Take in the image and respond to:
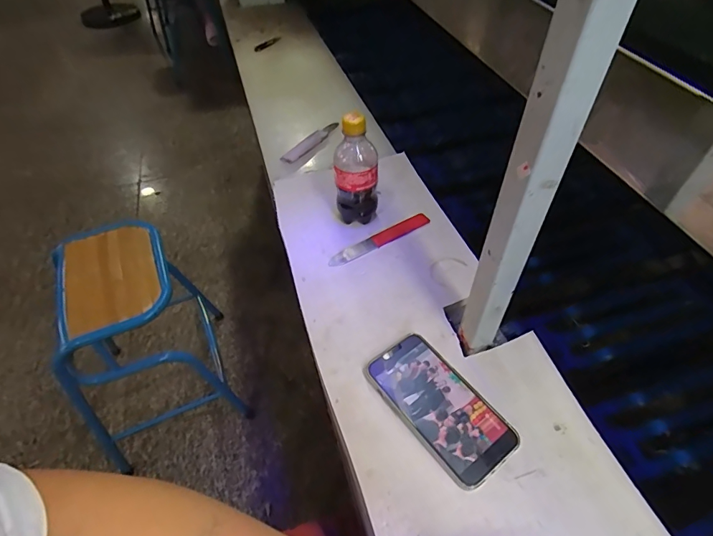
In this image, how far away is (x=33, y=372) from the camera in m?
1.280

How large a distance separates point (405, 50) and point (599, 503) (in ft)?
3.508

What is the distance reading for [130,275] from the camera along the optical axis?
3.094ft

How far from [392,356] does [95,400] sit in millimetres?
1102

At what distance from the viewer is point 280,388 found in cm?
120.4

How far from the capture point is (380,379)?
18.26 inches

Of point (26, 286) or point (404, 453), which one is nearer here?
point (404, 453)

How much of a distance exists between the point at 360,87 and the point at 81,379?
0.892 meters

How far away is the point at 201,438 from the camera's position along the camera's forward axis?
114.9 centimetres

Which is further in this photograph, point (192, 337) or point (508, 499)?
point (192, 337)

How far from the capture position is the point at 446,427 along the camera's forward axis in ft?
1.407

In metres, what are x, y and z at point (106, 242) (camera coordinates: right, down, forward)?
(-0.559, -0.057, 0.963)

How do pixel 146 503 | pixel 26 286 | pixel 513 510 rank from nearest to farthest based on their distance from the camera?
pixel 146 503 → pixel 513 510 → pixel 26 286

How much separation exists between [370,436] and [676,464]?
14.23 inches

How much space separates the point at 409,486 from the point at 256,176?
5.109 feet

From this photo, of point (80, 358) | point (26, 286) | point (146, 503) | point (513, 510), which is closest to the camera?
point (146, 503)

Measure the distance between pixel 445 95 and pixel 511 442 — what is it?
0.830m

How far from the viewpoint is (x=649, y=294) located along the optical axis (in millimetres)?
635

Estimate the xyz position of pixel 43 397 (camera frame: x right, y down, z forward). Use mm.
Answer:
(-910, 376, 1249)

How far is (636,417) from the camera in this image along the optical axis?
51.9 cm

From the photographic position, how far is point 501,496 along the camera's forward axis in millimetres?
395

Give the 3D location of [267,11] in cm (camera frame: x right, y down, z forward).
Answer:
(-25.8, -74.2, 124.5)

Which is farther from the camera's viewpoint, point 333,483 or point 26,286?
point 26,286
